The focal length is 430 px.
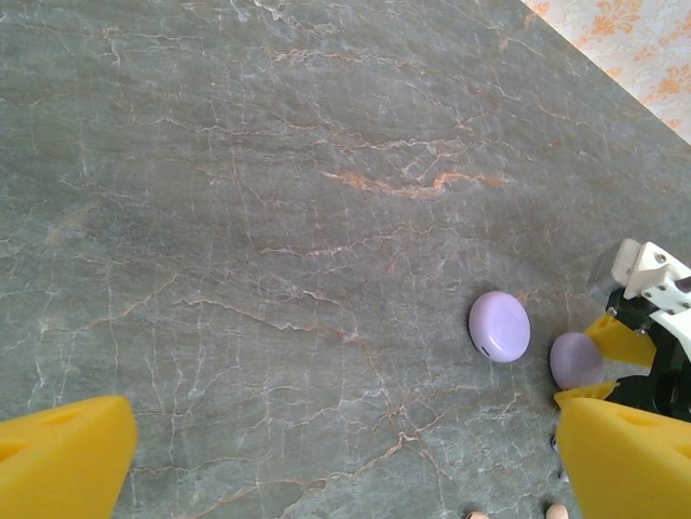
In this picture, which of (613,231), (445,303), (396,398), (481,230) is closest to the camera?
(396,398)

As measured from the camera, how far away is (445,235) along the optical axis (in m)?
0.311

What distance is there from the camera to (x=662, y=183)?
52.1cm

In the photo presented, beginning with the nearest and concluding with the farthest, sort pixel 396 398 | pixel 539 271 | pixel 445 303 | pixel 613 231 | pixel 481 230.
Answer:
pixel 396 398
pixel 445 303
pixel 481 230
pixel 539 271
pixel 613 231

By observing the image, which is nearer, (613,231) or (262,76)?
(262,76)

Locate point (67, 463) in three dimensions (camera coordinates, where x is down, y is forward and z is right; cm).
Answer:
(3.4, 7.1, -4.6)

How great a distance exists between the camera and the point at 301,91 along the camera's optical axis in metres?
0.278

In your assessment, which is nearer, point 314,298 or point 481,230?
point 314,298

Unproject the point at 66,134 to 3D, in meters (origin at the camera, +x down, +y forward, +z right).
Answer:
(-0.060, 0.202, -0.131)

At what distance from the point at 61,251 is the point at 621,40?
0.620 metres

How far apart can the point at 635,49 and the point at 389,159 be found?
1.416 ft

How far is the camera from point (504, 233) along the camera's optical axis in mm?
344

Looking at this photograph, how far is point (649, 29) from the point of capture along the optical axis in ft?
1.612

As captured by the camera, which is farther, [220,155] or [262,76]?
[262,76]

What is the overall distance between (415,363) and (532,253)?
161 mm

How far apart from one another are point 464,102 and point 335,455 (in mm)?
296

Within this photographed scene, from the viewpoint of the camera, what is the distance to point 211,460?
19.8 cm

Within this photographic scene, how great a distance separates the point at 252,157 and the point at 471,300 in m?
0.181

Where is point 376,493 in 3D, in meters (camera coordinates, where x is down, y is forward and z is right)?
(0.129, 0.234, 0.020)

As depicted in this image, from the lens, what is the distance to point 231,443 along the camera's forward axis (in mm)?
204

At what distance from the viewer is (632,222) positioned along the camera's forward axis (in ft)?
1.501

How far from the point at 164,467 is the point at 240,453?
34 millimetres

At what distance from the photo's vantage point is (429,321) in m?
0.283
